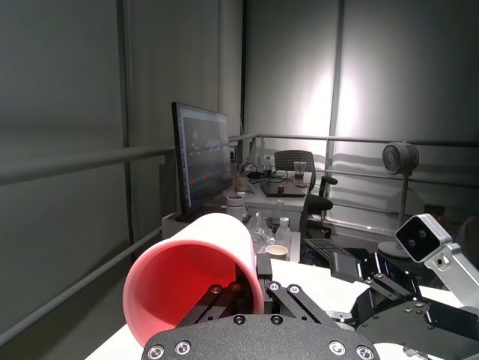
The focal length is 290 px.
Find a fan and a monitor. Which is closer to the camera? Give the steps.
Fan: pixel (400, 155), depth ~ 225.4 cm
Monitor: pixel (202, 142), depth ~ 112.4 cm
Compare the depths: 112.4 < 225.4
Answer: monitor
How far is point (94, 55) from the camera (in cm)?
102.4
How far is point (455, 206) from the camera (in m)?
2.530
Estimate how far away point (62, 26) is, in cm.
89.1
